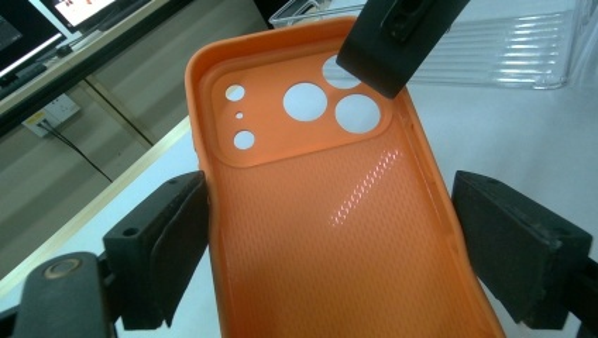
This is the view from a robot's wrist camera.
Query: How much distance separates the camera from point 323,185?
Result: Estimated at 0.095 m.
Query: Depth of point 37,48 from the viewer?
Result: It's about 1.337 m away.
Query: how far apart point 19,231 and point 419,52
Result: 1.558 m
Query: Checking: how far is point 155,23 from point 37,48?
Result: approx 0.549 m
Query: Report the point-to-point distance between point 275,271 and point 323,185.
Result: Straight line: 0.029 m.
